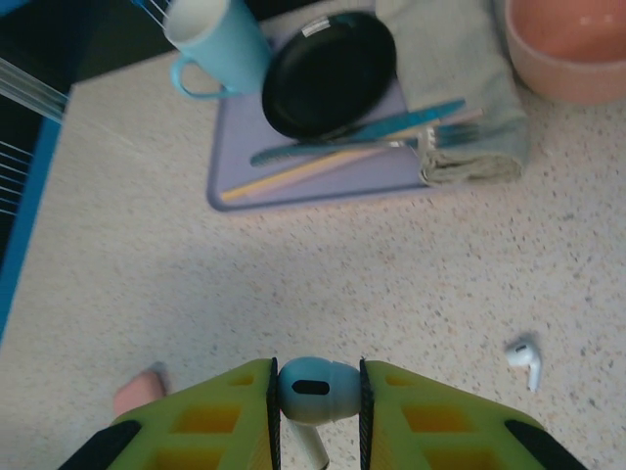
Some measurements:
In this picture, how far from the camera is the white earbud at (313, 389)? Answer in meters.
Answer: 0.082 meters.
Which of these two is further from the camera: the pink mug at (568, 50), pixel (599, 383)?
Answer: The pink mug at (568, 50).
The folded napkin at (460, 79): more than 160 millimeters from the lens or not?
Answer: Yes.
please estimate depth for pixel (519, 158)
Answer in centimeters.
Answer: 26.2 centimeters.
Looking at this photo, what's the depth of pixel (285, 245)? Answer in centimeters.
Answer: 38.5 centimeters.
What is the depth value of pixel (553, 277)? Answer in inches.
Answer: 10.9 inches.
